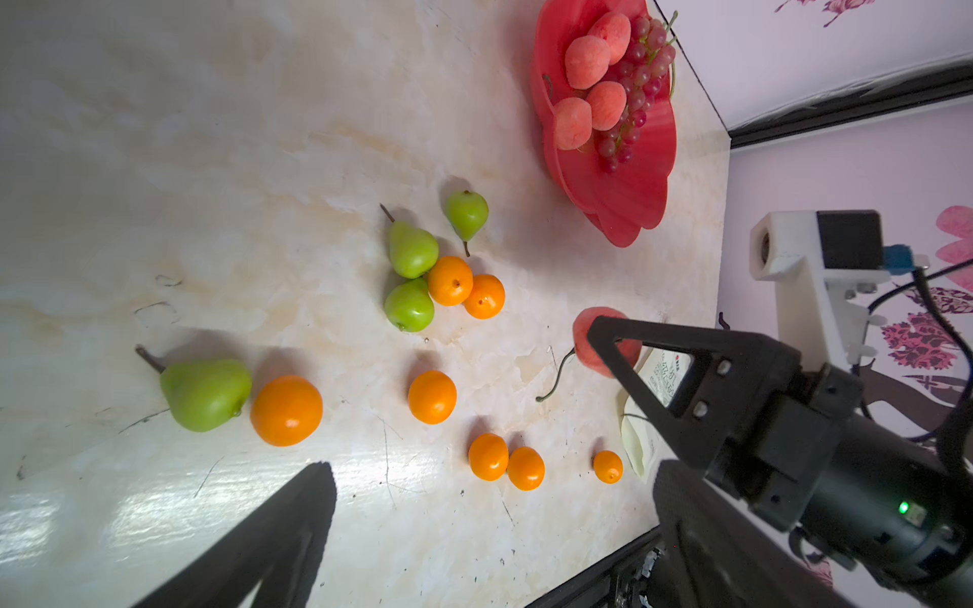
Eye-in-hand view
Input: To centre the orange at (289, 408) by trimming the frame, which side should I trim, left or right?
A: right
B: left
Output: A: right
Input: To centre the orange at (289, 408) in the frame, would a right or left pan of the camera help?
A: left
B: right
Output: A: left
